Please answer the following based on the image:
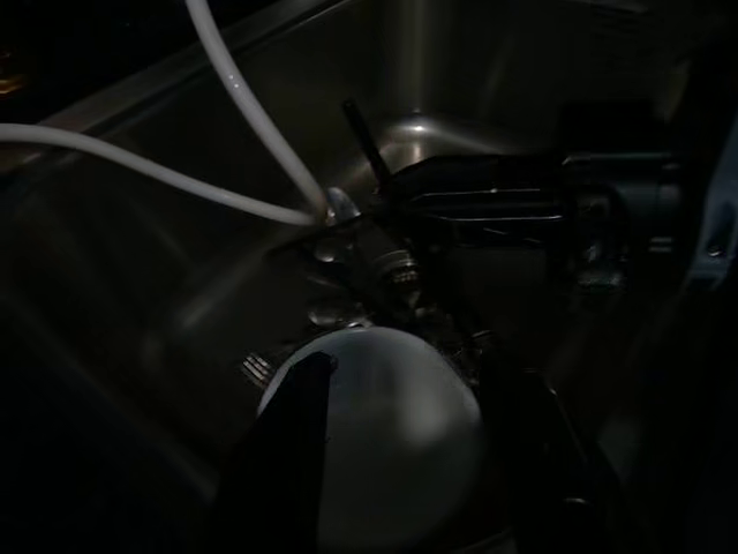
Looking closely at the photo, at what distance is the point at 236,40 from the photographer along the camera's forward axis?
0.377 m

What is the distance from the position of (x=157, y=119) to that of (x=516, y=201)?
11.82 inches

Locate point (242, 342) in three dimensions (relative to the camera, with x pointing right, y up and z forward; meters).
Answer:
(-0.118, -0.058, 0.412)

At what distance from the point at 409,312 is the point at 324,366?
0.329m

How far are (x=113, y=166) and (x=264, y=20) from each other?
0.591 feet

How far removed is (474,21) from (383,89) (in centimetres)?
11.3

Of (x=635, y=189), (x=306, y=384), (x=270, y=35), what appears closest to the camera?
(x=306, y=384)

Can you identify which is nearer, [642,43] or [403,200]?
[403,200]

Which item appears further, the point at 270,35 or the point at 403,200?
the point at 270,35

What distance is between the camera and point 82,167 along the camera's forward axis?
0.310m

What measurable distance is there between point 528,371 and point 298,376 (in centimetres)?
4.6

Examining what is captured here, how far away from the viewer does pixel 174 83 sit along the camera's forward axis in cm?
35.1

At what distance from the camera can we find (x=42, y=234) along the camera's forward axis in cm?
28.8

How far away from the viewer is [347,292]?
17.69 inches

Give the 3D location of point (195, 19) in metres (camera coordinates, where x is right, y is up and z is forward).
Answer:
(-0.093, 0.133, 0.238)

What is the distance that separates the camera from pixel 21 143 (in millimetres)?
292

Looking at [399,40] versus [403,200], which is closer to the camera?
[403,200]

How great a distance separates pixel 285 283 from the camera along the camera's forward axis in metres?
0.455

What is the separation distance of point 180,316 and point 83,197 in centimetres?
13.0

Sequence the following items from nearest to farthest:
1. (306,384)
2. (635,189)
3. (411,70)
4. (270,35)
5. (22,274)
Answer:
(306,384) < (635,189) < (22,274) < (270,35) < (411,70)

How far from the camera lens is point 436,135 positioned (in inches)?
21.49

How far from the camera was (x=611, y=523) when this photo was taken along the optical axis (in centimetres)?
6.1

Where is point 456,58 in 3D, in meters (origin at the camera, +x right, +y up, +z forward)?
(0.086, 0.234, 0.497)
